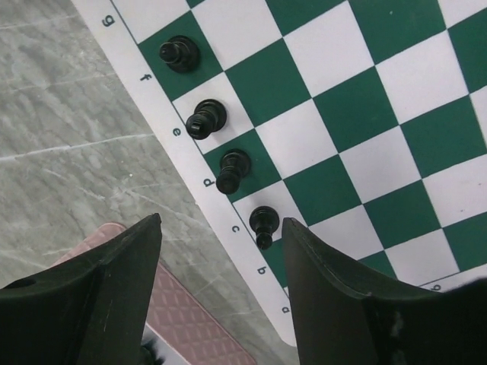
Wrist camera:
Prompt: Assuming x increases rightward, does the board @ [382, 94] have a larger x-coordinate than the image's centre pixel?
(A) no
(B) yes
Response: (B) yes

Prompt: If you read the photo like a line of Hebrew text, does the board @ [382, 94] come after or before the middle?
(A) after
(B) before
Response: (B) before

